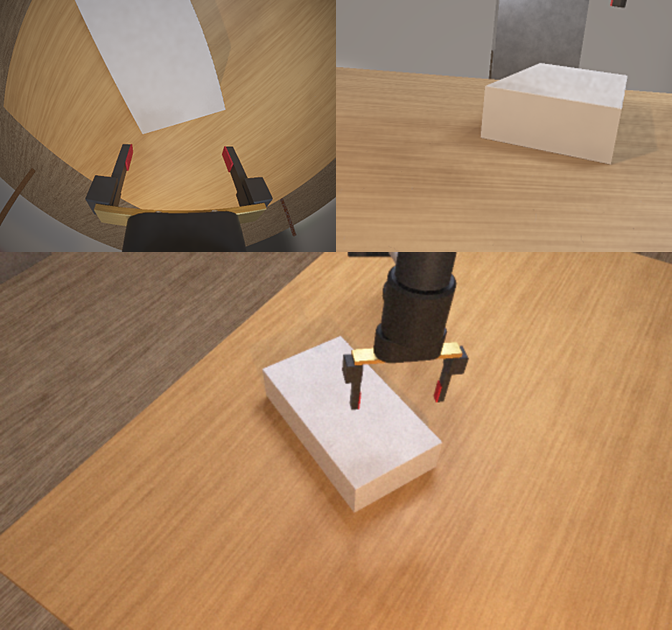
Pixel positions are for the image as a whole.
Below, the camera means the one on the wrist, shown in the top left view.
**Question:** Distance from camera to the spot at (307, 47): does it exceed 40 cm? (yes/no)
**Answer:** no

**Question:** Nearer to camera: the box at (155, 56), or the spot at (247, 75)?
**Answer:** the box at (155, 56)

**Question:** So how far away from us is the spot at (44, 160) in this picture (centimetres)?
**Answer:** around 159.9 cm

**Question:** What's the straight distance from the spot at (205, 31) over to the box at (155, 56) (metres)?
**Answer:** around 0.103 m

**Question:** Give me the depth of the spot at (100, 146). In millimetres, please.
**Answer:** around 369 mm

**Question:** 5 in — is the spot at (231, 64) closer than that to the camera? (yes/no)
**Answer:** no

